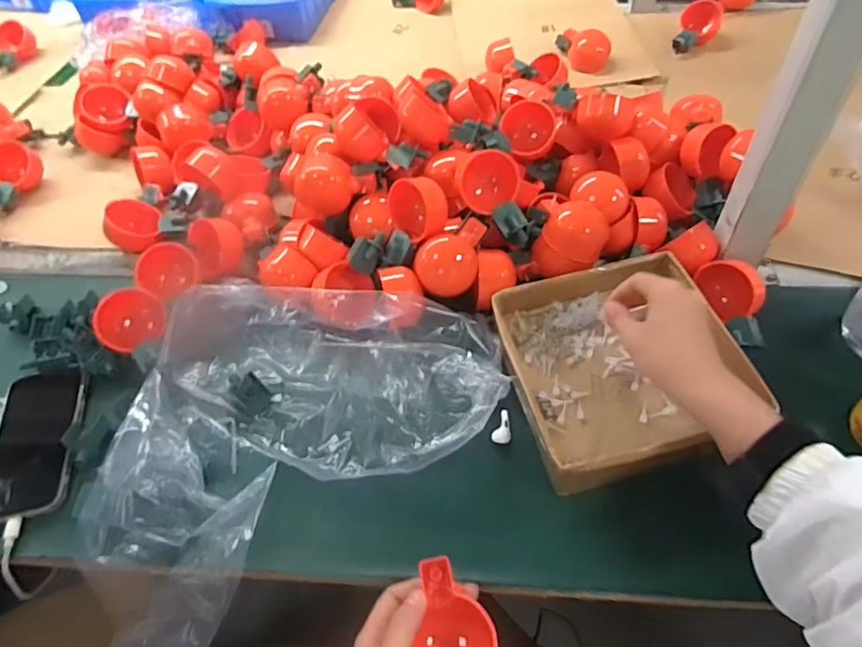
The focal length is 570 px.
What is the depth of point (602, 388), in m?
0.494
